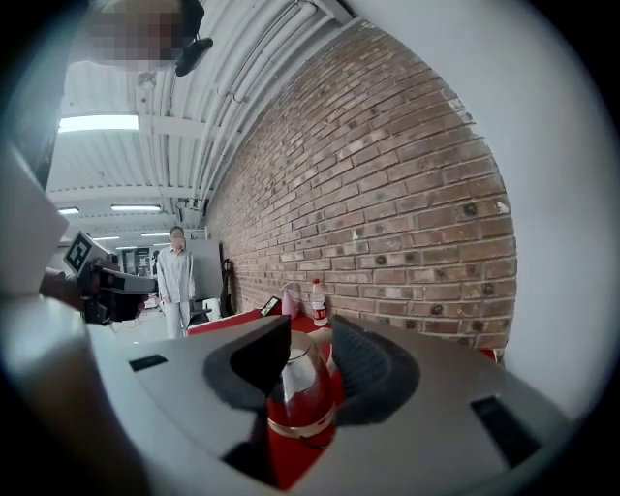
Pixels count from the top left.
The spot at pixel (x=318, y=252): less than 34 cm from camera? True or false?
false

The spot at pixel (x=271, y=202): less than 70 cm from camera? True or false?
false

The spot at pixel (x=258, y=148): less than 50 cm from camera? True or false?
false

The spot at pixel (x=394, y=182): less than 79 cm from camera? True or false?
true

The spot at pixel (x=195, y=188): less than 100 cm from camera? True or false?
false

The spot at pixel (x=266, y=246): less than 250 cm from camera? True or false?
true

